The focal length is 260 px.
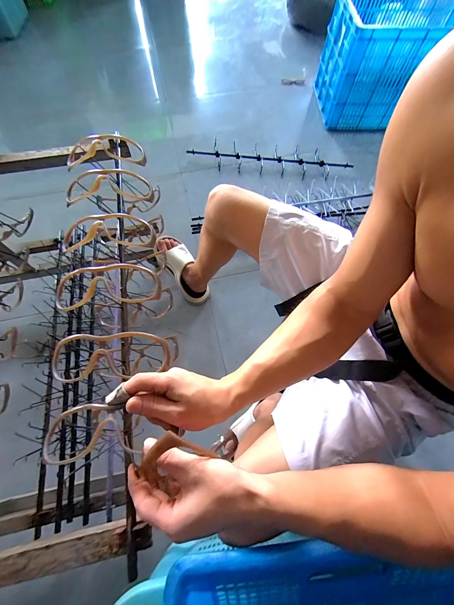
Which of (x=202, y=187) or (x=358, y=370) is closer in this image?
(x=358, y=370)

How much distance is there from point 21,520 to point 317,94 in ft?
6.488

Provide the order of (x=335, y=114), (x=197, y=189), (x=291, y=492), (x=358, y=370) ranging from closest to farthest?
(x=291, y=492)
(x=358, y=370)
(x=197, y=189)
(x=335, y=114)

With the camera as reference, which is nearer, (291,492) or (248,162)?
(291,492)

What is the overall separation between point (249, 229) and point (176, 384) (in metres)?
0.335

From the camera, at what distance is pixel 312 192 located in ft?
3.293

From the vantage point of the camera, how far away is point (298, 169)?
1.141m

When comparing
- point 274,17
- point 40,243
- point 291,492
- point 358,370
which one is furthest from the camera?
point 274,17

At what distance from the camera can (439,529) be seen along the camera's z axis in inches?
9.58

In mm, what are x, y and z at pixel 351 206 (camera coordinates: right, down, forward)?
(477, -366, 988)

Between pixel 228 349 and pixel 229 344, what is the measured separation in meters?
0.019

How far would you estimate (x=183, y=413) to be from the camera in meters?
0.279

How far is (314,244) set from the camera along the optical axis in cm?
47.7

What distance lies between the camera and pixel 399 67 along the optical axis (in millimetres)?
1090

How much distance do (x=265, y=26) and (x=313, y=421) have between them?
2.701 metres

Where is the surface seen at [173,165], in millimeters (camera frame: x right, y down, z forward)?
(-227, -584, 1103)

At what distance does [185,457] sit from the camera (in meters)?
0.255

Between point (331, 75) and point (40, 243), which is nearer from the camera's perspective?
point (40, 243)

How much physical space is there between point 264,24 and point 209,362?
8.346ft

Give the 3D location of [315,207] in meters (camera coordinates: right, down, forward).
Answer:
(0.334, -0.357, 0.971)

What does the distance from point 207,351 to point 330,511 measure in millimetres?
591

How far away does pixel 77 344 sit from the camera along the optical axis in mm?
621

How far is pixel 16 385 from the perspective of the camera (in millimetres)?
527
